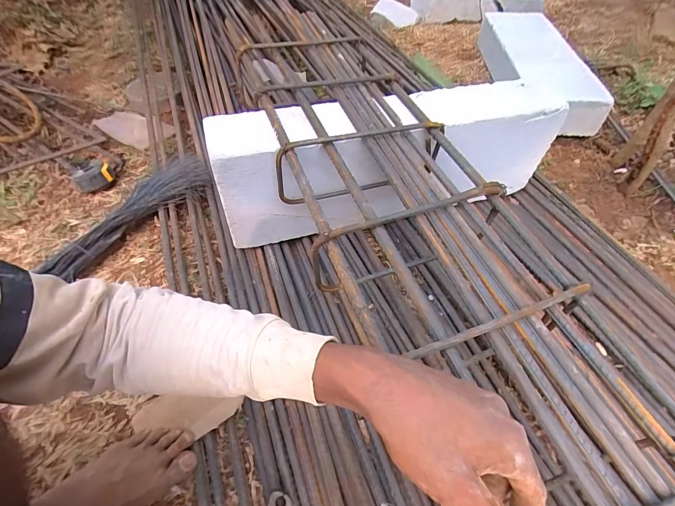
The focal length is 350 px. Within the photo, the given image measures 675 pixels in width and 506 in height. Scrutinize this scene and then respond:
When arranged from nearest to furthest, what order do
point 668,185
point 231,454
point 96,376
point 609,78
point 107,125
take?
1. point 96,376
2. point 231,454
3. point 668,185
4. point 107,125
5. point 609,78

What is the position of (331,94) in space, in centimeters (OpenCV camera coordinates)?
(-1.1, -26.3, 58.4)

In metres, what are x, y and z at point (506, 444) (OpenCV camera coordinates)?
(0.098, 0.111, 0.205)

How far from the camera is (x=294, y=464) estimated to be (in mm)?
455

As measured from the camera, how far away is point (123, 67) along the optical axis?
1.190 meters

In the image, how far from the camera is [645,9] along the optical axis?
1526 mm

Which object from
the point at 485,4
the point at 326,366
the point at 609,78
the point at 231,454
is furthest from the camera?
the point at 485,4

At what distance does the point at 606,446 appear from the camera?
272 millimetres

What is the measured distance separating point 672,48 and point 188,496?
1.948 m

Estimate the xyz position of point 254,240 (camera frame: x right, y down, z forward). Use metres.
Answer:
(-0.141, -0.022, 0.601)

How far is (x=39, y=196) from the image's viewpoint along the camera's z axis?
796 millimetres

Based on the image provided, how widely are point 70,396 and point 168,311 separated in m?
0.393

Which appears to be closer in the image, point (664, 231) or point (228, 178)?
point (228, 178)

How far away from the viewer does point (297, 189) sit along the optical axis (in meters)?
0.569

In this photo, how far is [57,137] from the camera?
0.936m

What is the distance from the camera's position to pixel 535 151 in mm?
661

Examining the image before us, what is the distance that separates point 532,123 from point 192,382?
0.632 m

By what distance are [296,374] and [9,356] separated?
0.589ft

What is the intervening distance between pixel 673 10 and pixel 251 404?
2.131 m

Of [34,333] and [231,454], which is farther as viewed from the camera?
[231,454]

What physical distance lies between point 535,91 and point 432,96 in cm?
20.4

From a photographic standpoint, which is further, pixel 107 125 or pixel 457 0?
pixel 457 0

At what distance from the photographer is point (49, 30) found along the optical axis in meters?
1.308
